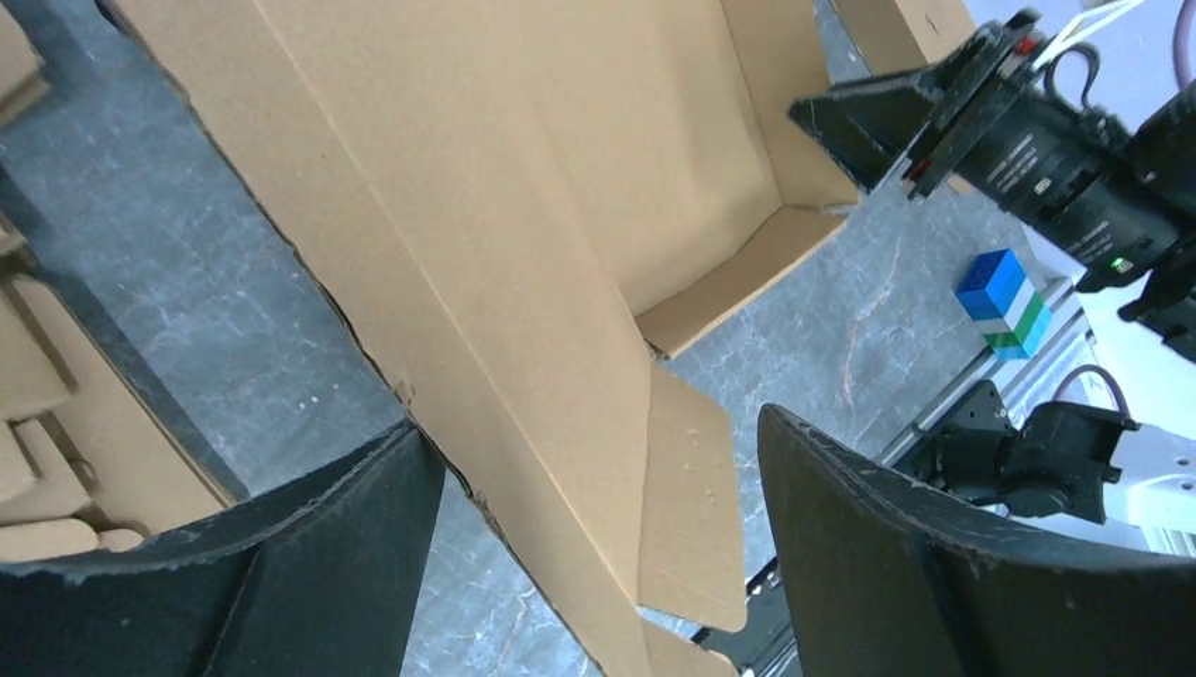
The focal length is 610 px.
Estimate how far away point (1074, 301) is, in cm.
71.1
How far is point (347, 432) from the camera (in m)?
0.362
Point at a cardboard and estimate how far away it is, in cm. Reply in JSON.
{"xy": [55, 499], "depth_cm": 27.5}
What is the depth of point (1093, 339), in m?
0.723
